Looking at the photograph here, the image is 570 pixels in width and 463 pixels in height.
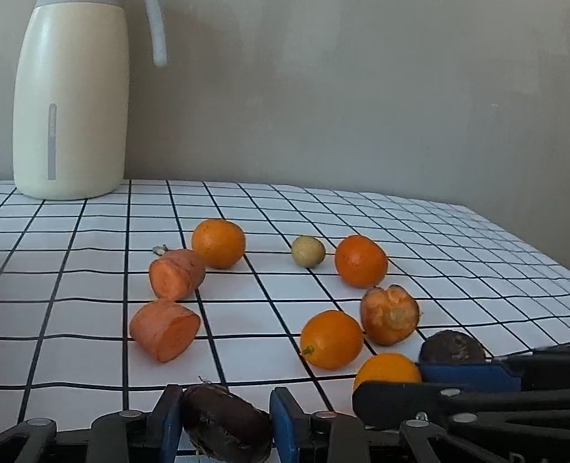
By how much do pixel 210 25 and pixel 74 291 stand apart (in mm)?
409

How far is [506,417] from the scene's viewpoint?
0.09 meters

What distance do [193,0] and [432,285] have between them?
44.6 cm

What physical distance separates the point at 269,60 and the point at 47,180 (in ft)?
1.08

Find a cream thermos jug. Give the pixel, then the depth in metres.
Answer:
(73, 84), 0.365 metres

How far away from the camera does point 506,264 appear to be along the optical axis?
0.46 meters

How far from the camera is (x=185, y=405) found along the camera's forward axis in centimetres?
12.7

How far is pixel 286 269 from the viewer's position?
1.080ft

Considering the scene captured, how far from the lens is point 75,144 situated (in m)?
0.38

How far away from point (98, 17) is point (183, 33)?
0.15 meters

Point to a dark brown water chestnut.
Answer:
[227,425]

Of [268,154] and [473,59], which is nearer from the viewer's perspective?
[268,154]

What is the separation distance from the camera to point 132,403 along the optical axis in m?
0.16

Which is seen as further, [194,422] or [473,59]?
[473,59]

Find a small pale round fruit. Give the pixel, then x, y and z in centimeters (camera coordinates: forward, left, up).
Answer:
[308, 250], at (32.9, -1.8, -1.5)

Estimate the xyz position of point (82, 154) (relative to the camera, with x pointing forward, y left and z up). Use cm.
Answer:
(39.2, 20.5, 8.6)

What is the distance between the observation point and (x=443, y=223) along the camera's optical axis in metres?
0.57

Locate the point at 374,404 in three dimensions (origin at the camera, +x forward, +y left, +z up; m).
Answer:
(0.152, -0.037, -0.067)

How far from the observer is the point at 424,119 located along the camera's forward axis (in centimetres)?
64.9

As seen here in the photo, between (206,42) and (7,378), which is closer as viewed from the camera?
(7,378)
